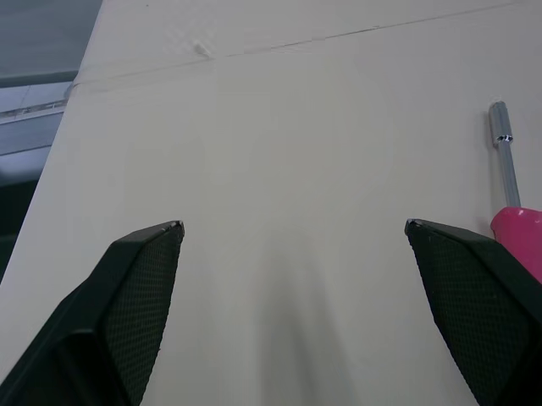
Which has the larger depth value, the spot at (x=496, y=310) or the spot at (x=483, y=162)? The spot at (x=483, y=162).
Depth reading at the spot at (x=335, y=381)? 0.139 m.
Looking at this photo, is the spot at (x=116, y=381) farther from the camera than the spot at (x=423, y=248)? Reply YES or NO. NO.
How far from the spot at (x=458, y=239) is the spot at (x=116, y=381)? 0.077 m.
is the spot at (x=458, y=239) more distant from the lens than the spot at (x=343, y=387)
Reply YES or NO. NO.
